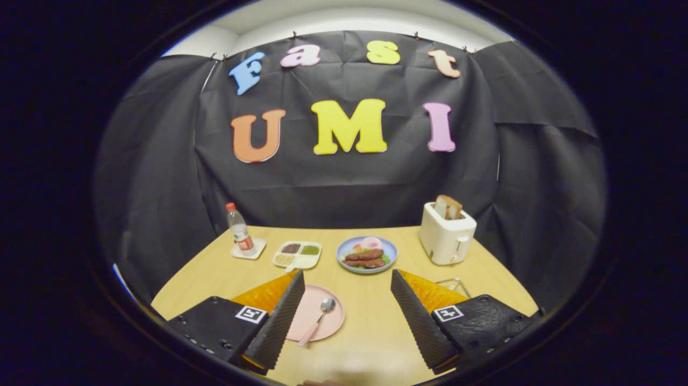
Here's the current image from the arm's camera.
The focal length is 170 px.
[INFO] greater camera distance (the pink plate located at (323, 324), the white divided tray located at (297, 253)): The white divided tray
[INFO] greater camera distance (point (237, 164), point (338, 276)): Point (237, 164)
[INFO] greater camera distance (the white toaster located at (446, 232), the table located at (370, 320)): The white toaster
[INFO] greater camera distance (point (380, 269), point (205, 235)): Point (205, 235)
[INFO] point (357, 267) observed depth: 48.1 centimetres
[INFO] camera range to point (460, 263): 43.6 centimetres
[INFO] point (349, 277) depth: 45.7 centimetres
